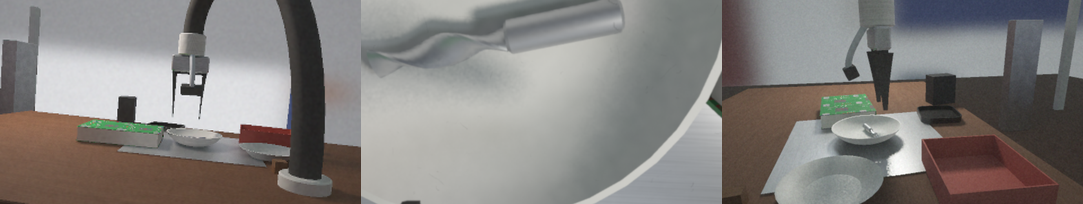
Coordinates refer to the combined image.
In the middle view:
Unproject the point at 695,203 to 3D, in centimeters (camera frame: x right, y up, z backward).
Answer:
(6.9, -4.5, -16.7)

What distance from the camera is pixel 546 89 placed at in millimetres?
138

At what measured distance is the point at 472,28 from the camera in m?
0.128

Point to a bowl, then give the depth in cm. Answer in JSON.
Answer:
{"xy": [490, 103], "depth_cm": 14.0}

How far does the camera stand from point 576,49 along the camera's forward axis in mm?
132

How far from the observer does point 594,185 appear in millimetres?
128

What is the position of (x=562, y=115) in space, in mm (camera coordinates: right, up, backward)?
(8, -5, -138)

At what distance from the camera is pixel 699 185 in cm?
16.3

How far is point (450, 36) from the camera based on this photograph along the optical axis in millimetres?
117

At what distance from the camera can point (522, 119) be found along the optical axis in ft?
0.462

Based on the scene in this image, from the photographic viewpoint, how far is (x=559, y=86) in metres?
0.137
